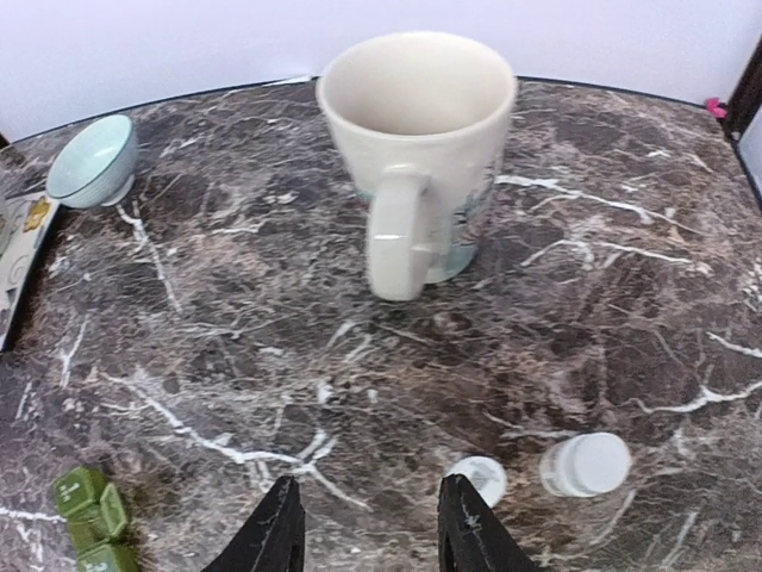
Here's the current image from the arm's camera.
Since the cream mug @ (417,104) won't move, the white pill bottle @ (586,465) must go to the left in the image to meet it.
Gripper direction (vertical, image) to get closer to the cream mug @ (417,104): up.
Considering only the image's vertical axis, the way the cream mug @ (417,104) lies from the white pill bottle @ (586,465) is up.
